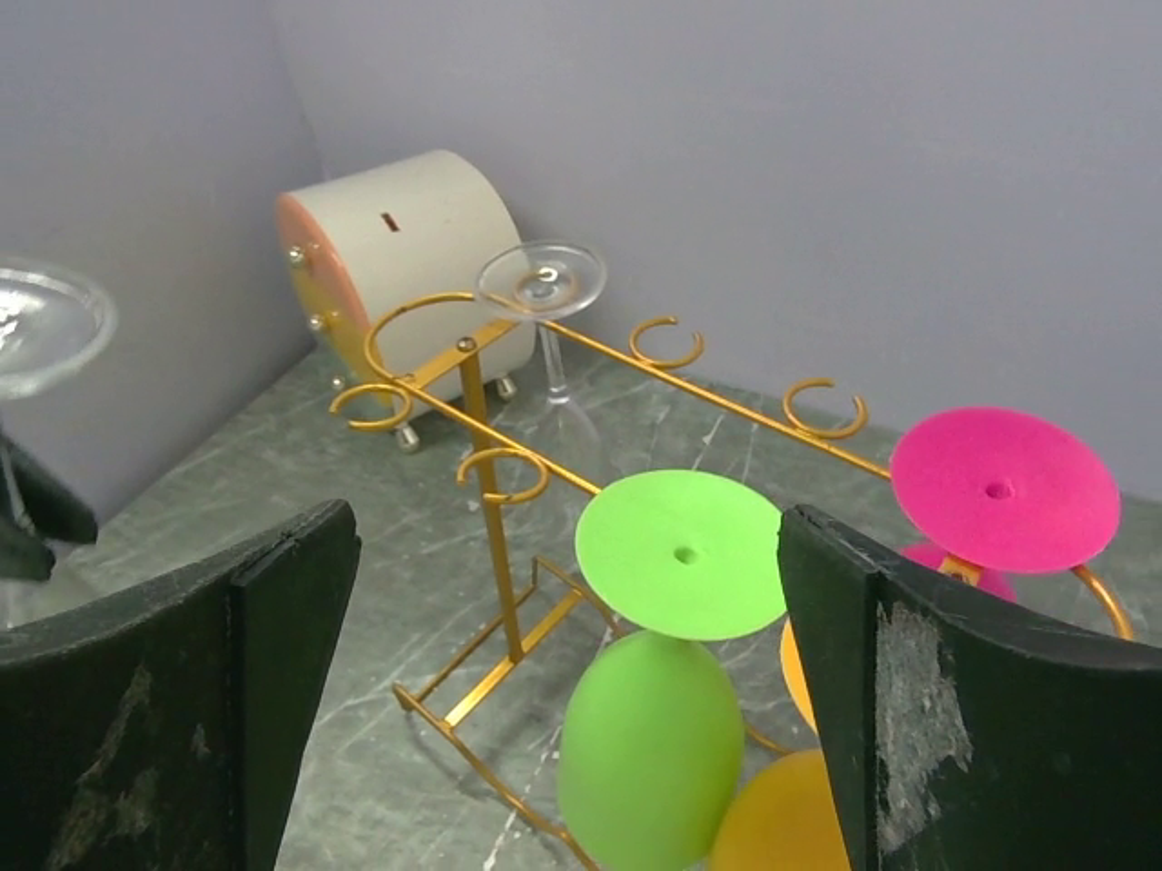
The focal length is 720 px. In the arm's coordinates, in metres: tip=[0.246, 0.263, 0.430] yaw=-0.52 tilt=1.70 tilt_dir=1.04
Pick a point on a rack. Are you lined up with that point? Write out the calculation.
Rack: at (405, 389)
Where the gripper would land if lowered straight down: (617, 826)
Gap right in the picture ≈ -0.088 m
Gap up in the picture ≈ 0.148 m
Picture right, in the arm's axes = (cos(yaw), sin(yaw)) = (cos(-0.52), sin(-0.52)) = (0.868, -0.497)
Picture up, in the arm's axes = (-sin(yaw), cos(yaw)) = (0.497, 0.868)
Move = gap right · picture right + gap up · picture up = -0.088 · (0.868, -0.497) + 0.148 · (0.497, 0.868) = (-0.003, 0.172) m
New position = tip + move = (0.246, 0.263) + (-0.003, 0.172) = (0.243, 0.435) m
Length of the move = √((-0.003)² + 0.172²) = 0.172 m
Lined up (within 0.02 m)? 0.172 ≥ 0.02, so no
